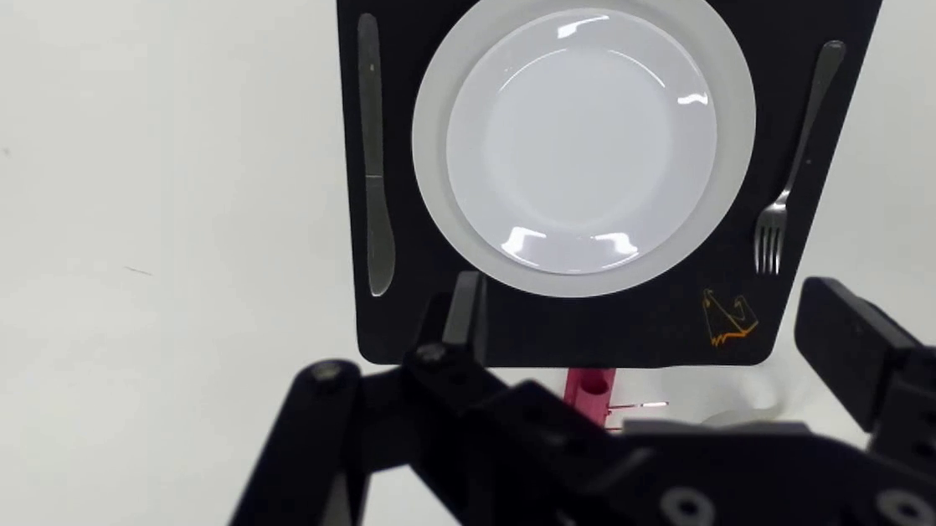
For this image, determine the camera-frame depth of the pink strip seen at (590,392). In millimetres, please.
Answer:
506 millimetres.
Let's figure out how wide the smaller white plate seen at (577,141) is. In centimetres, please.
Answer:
19.0 centimetres.
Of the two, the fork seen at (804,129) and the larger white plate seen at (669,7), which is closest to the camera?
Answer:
The larger white plate.
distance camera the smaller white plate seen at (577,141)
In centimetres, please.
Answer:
40.9 centimetres.
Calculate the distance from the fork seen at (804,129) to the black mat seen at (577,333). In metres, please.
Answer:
0.241 metres.
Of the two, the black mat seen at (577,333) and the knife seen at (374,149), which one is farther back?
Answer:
The black mat.
